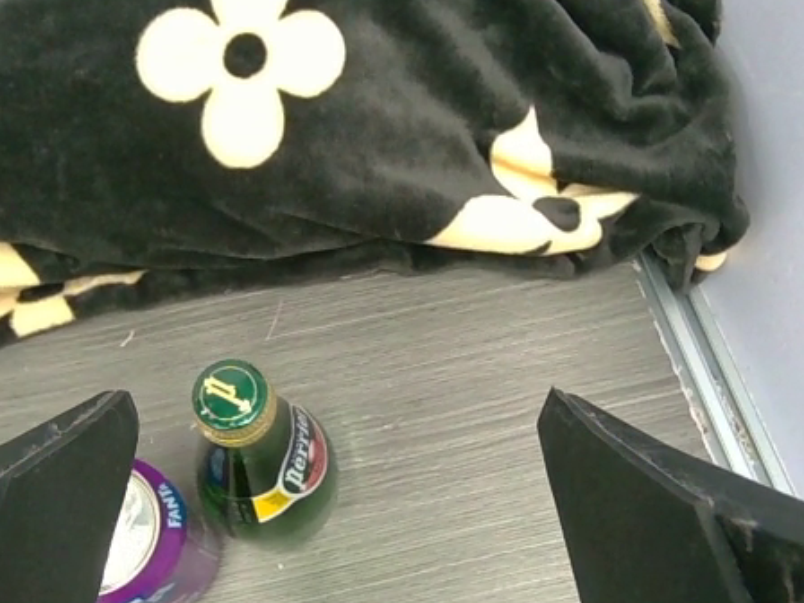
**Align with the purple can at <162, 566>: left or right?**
left

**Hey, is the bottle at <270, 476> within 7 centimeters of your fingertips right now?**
no

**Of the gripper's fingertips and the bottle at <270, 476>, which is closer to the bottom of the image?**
the bottle at <270, 476>

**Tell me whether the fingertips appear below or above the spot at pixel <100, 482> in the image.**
above

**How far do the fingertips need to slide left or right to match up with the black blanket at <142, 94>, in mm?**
left by 99 millimeters

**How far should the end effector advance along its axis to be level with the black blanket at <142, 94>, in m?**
0.228 meters

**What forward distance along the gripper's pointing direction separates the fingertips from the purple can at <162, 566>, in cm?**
2.6 centimeters

